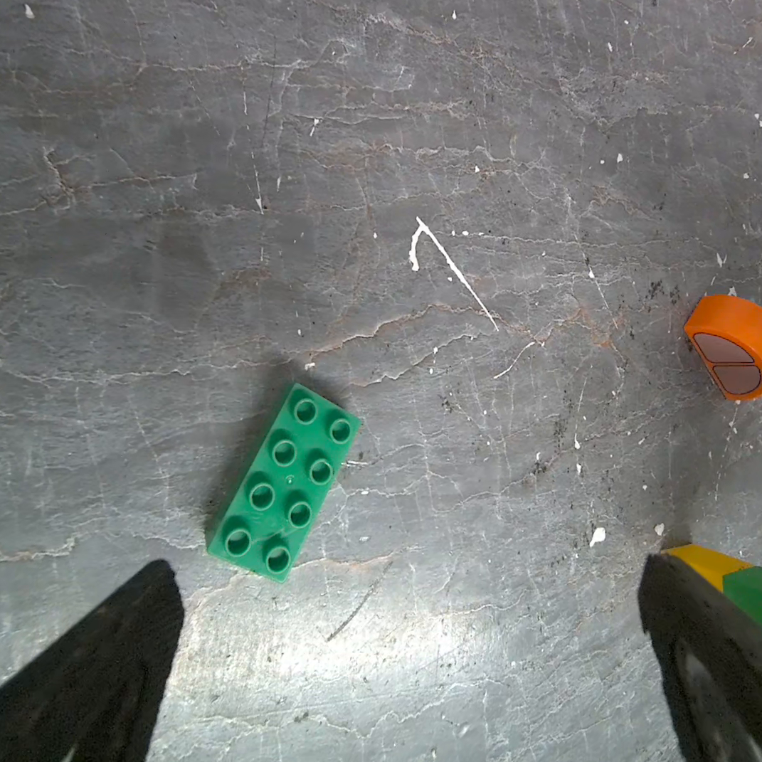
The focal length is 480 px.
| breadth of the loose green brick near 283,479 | 0.031 metres |
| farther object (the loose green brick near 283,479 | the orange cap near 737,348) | the orange cap |
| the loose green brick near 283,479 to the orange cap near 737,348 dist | 0.282 metres |
